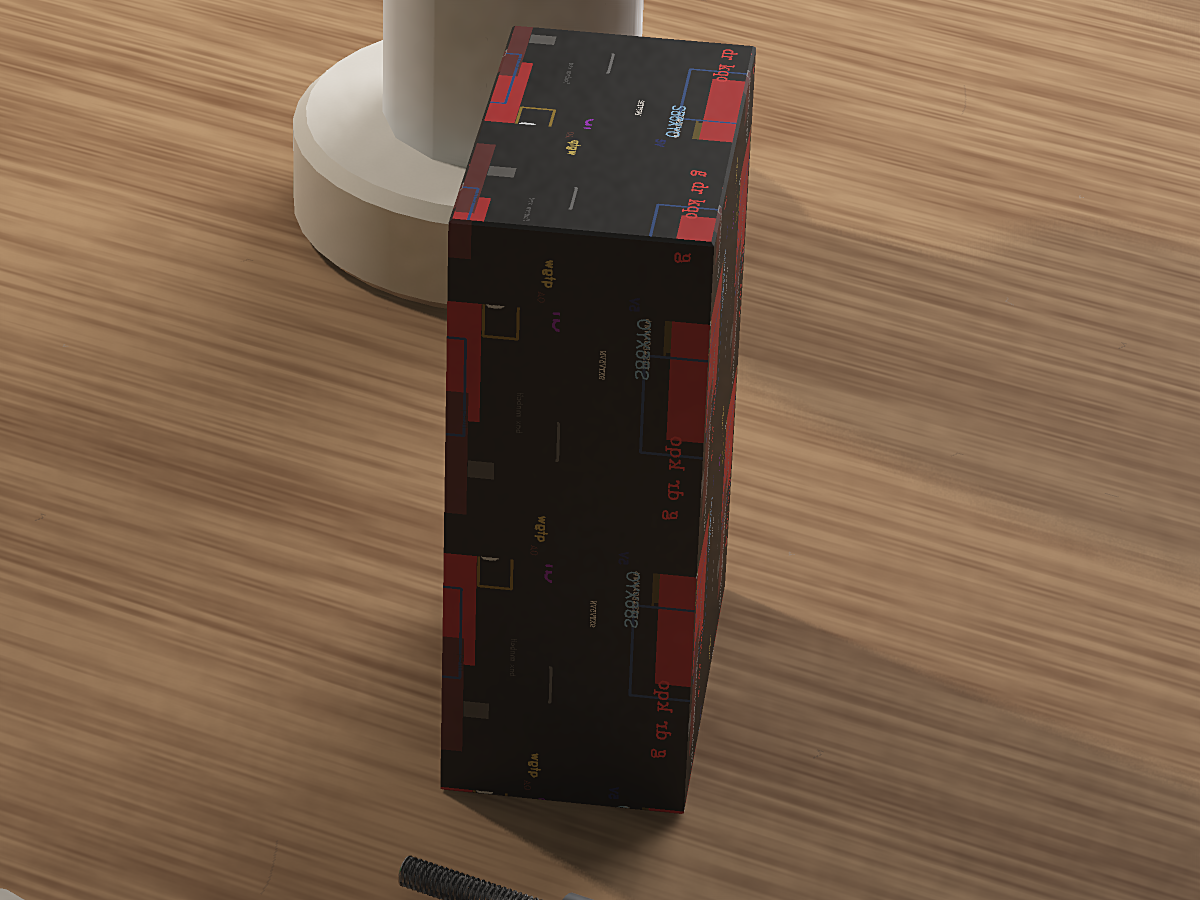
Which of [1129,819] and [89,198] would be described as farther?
[89,198]

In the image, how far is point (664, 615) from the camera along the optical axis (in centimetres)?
98.9

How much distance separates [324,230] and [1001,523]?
0.235 m

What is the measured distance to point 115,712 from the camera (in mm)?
1049

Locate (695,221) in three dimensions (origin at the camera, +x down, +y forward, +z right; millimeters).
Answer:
(-52, 942, 22)

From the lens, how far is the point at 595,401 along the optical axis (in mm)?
959

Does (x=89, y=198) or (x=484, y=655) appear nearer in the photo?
(x=484, y=655)

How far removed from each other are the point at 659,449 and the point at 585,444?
17mm

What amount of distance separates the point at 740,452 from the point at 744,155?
0.167 m

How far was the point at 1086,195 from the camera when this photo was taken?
4.263 feet

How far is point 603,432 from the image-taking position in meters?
0.963

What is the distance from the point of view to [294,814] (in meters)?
1.015

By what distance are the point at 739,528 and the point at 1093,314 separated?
164mm

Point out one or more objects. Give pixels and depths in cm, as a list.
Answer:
- box (592, 415): 96.1 cm

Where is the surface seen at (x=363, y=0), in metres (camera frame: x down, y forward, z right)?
(-0.153, 1.401, -0.080)

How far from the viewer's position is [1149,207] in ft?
4.245

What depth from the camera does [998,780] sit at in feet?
3.400

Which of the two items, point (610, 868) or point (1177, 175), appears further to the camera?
point (1177, 175)
